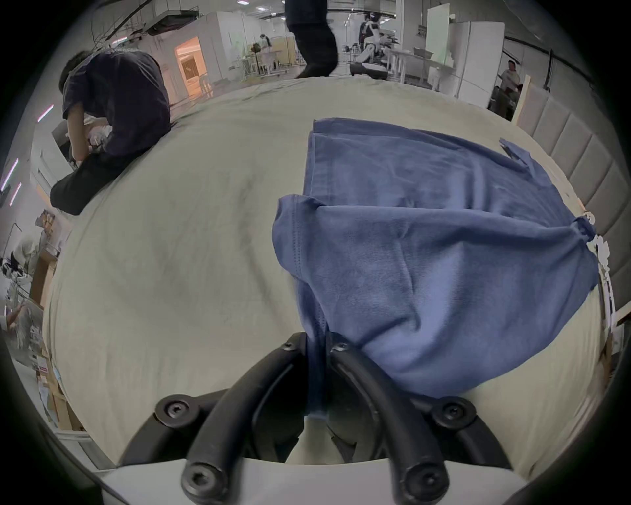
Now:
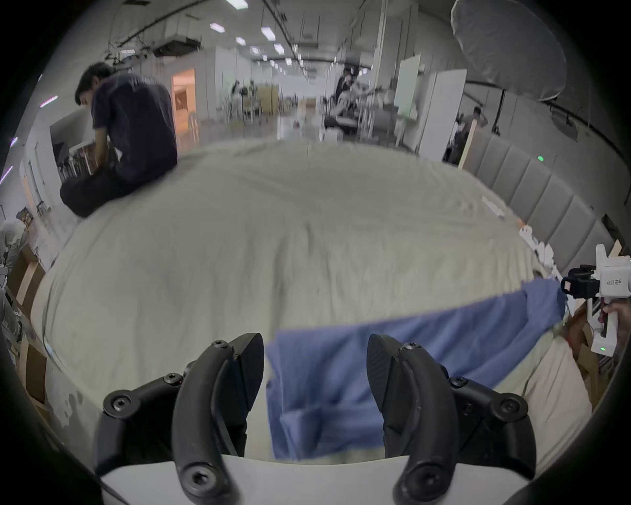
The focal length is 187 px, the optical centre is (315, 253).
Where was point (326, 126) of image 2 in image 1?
[353, 73]
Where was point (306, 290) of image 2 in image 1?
hidden
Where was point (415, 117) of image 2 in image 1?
[451, 65]
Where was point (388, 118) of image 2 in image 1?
[421, 65]
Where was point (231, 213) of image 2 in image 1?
[216, 174]
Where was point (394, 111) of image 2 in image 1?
[427, 58]
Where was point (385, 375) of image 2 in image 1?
on the gripper
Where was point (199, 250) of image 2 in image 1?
[163, 247]
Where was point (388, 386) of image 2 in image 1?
on the gripper
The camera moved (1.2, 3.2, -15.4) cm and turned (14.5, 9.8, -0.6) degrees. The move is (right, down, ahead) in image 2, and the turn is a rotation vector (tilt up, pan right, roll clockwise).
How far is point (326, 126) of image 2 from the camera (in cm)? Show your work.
Match in image 1: (353, 73)
Lens distortion: too large to triangulate
Estimated depth ≈ 330.6 cm
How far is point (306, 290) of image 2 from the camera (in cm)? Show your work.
Match in image 1: hidden, so can't triangulate
Estimated depth ≈ 24.3 cm
